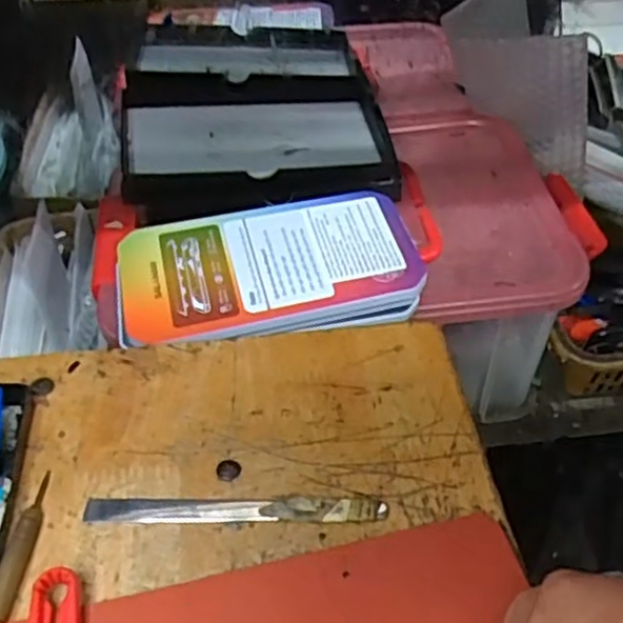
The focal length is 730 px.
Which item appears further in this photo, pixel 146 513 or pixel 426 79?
pixel 426 79

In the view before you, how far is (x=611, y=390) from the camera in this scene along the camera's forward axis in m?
0.573

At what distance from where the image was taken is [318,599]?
0.279 m

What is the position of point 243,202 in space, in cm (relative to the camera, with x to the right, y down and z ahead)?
(-4.5, -7.2, 48.2)

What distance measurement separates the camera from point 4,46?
2.178 ft

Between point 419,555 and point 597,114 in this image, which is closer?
point 419,555

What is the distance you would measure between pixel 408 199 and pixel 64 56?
0.370 metres

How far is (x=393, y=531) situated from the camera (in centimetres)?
30.4

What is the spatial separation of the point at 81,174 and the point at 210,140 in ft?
0.558

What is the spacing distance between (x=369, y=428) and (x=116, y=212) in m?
0.254

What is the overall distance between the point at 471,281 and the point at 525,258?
44 mm

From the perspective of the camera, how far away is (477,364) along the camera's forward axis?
0.517 m

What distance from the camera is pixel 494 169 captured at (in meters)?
0.536

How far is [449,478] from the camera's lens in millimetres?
323

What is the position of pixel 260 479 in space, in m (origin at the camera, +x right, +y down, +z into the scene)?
(-0.023, 0.075, 0.324)

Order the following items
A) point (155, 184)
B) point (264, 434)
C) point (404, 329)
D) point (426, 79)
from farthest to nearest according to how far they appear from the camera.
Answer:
point (426, 79), point (155, 184), point (404, 329), point (264, 434)

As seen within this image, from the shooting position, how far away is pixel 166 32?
1.957 feet

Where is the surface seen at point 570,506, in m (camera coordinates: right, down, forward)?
(0.296, 0.223, 0.818)

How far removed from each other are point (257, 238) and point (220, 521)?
195 millimetres

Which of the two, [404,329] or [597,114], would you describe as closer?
[404,329]

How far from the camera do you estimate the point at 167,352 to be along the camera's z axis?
377mm

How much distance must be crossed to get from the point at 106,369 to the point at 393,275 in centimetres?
17.0

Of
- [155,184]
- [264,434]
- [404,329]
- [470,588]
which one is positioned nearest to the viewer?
[470,588]
